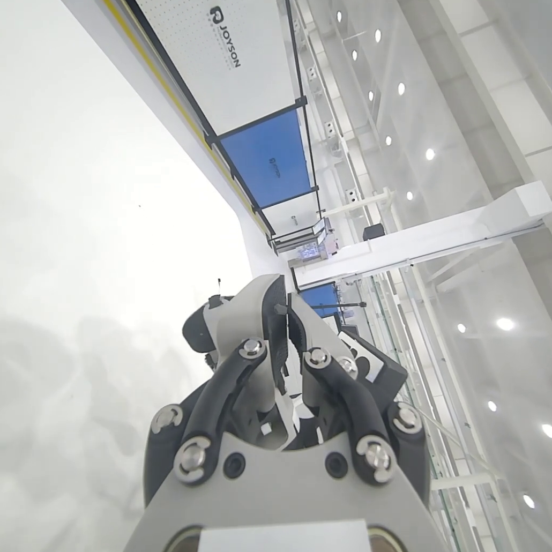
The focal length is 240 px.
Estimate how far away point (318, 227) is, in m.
4.077
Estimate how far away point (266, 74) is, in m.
1.837
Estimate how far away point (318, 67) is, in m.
4.349
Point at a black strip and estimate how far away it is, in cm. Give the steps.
Position in the image: (300, 101)
Edges: (208, 142), (306, 100)
Span in pixels = √((306 - 208)² + (142 - 100)²) = 107 px
Physical span ≈ 96.4 cm
Depth = focal length × physical span / span in pixels = 240 × 96.4 / 107 = 216.2 cm
